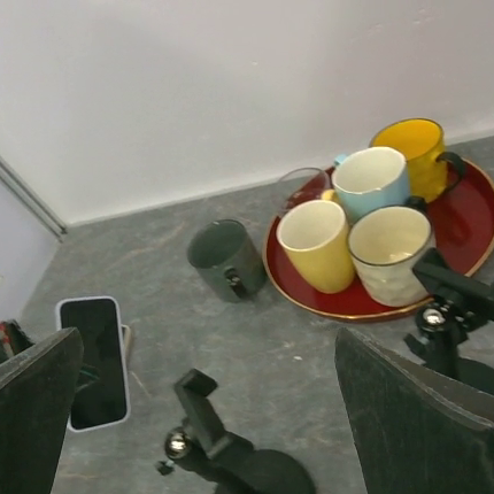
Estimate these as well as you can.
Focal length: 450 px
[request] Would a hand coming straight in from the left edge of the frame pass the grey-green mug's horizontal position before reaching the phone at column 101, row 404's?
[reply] No
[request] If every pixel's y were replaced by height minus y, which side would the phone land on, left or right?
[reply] Left
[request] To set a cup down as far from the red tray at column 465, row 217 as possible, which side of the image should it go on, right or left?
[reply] Left
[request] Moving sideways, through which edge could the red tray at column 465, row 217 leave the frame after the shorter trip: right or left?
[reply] Right
